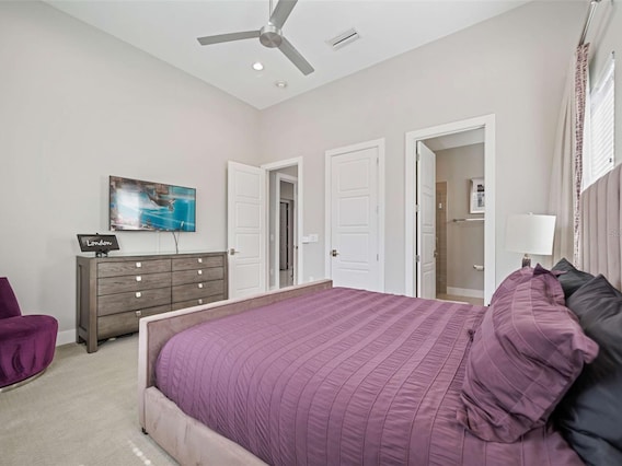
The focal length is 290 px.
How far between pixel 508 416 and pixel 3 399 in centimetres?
281

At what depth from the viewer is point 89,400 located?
1.85m

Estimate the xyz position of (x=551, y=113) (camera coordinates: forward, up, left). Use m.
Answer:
(2.79, 1.10, -2.20)

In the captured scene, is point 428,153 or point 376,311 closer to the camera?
point 376,311

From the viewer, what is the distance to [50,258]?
275 centimetres

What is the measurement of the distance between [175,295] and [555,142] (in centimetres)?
409

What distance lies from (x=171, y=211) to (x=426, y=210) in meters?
3.27

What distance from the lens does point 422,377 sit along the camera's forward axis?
0.99 metres

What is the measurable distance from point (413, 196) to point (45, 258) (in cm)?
394

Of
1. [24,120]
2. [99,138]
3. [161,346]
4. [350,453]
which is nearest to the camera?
[350,453]

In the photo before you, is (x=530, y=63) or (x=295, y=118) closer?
(x=530, y=63)

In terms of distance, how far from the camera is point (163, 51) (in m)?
3.52

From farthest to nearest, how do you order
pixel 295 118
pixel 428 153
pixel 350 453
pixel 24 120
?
pixel 295 118, pixel 428 153, pixel 24 120, pixel 350 453

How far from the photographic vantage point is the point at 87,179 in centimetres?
300

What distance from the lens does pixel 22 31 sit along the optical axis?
102 inches

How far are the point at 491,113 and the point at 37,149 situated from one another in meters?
4.50

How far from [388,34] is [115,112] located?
10.5ft

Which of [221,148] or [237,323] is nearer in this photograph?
[237,323]

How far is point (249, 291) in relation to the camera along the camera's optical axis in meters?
4.58

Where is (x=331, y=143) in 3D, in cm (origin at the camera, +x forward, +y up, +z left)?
(420, 128, -28)

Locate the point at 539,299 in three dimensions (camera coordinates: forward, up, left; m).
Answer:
(1.05, -0.23, -0.79)

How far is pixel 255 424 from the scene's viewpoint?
1.01 metres

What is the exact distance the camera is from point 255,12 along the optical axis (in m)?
2.91
